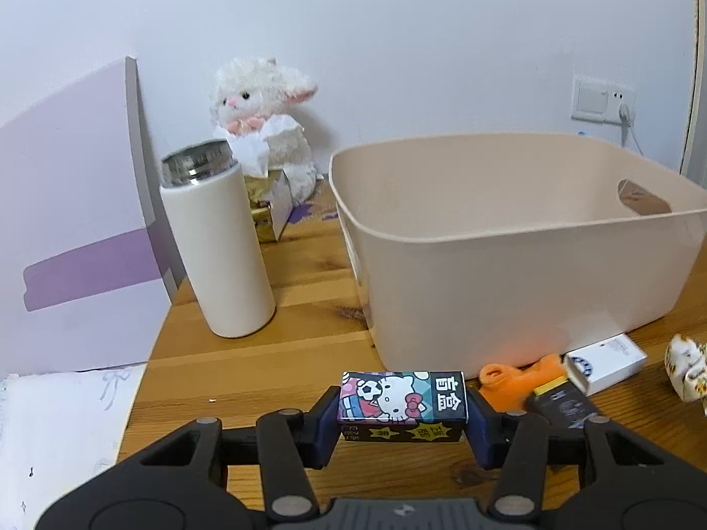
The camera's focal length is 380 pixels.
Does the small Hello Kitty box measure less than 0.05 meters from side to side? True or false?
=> True
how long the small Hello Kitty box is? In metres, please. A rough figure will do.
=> My estimate is 0.04 meters.
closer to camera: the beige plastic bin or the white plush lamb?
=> The beige plastic bin is closest.
